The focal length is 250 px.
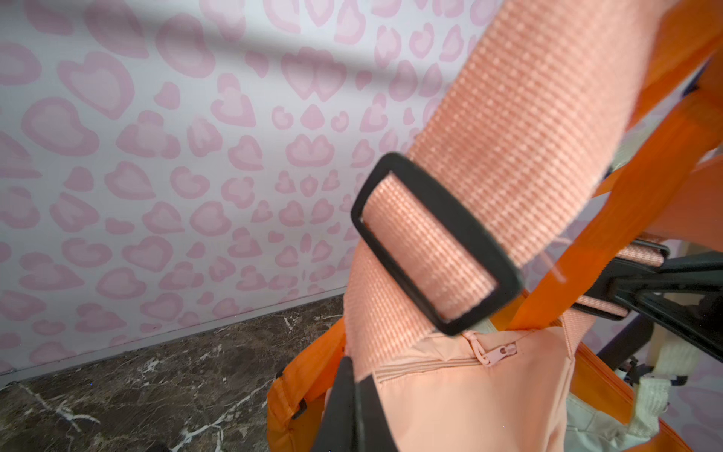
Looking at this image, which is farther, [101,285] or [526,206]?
[101,285]

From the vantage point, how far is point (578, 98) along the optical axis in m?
0.047

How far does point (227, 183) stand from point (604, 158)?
0.514m

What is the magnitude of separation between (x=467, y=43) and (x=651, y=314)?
0.570m

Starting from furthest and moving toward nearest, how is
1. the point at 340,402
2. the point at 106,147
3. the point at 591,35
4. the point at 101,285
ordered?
the point at 101,285, the point at 106,147, the point at 340,402, the point at 591,35

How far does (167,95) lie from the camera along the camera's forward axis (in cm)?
37.6

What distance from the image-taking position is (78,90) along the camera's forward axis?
1.088ft

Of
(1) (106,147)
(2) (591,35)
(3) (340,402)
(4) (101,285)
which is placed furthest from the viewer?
(4) (101,285)

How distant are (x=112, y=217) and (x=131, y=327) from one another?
0.241 metres

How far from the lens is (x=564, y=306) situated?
0.192 m

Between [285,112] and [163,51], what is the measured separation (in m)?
0.181

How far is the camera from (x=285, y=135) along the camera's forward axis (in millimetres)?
480

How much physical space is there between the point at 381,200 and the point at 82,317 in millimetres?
669

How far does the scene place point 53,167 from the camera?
355mm

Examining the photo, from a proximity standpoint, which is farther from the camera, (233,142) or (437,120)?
(233,142)

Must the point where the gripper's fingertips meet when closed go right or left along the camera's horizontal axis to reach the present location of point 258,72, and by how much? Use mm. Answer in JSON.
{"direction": "left", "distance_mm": 155}

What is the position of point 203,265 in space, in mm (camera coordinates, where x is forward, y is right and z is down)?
(527, -313, 78)

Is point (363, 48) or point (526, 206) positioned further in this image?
point (363, 48)

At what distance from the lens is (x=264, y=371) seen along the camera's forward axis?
0.510 metres

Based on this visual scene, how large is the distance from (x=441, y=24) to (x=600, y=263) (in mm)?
529

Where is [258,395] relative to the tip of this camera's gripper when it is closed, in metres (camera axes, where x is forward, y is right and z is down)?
(0.379, -0.177, 0.248)

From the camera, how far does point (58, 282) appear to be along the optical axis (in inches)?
16.74

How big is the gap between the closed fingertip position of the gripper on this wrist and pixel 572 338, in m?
0.219

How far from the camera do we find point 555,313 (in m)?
0.203

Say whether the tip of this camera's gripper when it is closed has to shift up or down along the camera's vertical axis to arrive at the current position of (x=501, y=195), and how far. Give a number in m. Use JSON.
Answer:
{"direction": "up", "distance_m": 0.057}

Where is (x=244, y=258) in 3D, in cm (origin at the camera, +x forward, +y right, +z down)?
(56.2, -24.2, 6.9)

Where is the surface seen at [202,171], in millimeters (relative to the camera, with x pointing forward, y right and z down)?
(445, -265, -89)
